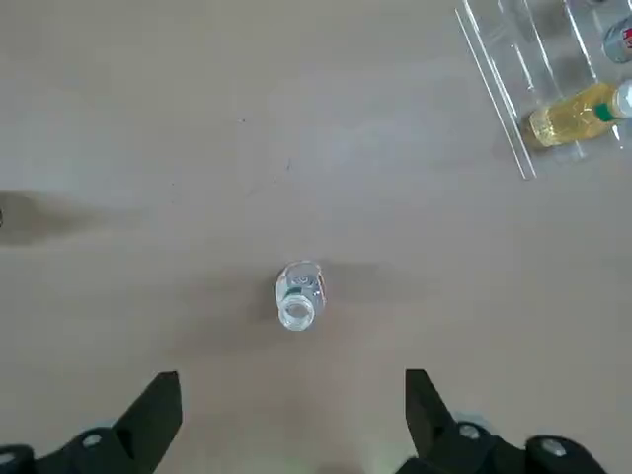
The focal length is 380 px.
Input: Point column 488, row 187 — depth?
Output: About 612 mm from the camera.
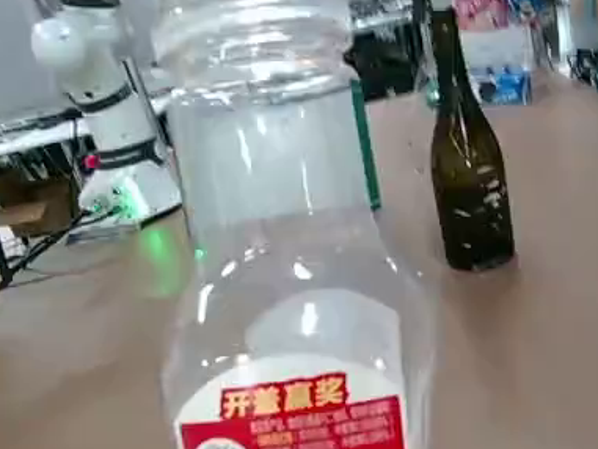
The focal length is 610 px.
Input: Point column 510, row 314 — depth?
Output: About 600 mm from the camera.
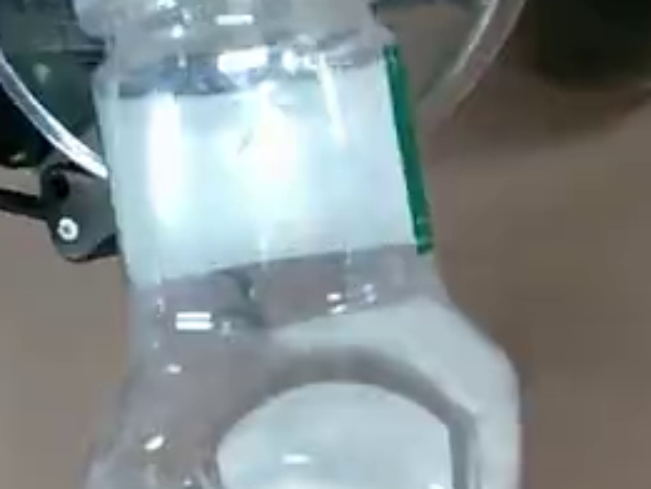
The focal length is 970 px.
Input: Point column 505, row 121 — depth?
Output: About 529 mm from the camera.
